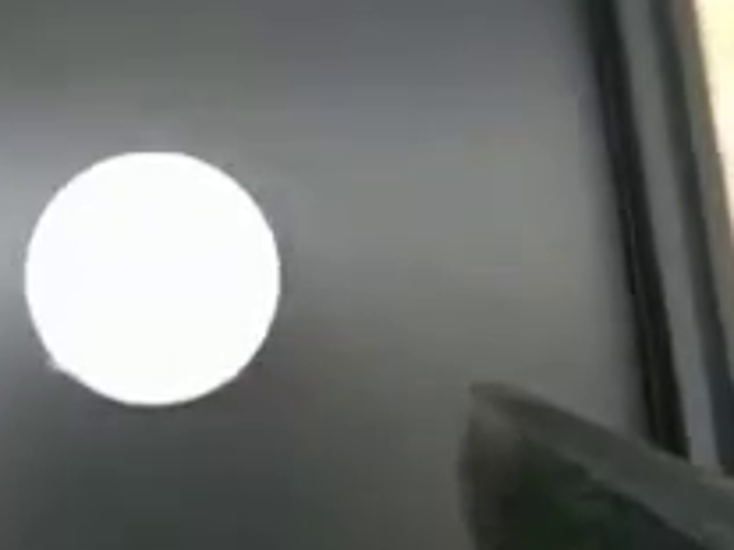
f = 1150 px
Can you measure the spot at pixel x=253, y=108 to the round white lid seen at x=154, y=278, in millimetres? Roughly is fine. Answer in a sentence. It's about 118mm.
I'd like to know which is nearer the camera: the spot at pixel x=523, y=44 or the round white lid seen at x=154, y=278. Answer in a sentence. The round white lid seen at x=154, y=278 sits closer.
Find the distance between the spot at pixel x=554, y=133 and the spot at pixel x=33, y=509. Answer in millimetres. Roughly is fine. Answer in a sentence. It comes to 169mm.
